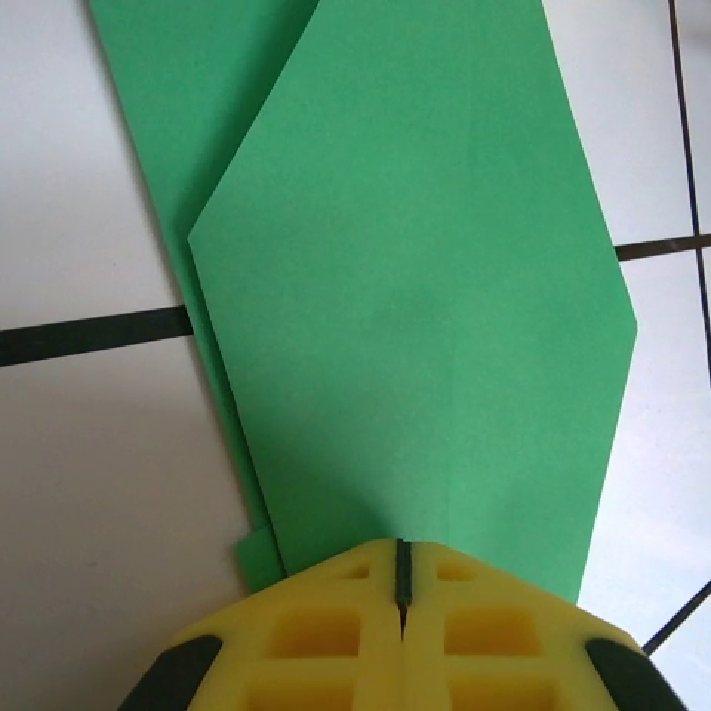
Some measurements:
[INFO] tool-frame up/down offset to the green paper at [412, 280]: up 4 centimetres
[INFO] the green paper at [412, 280] forward distance from tips along the tool axis: 3 centimetres
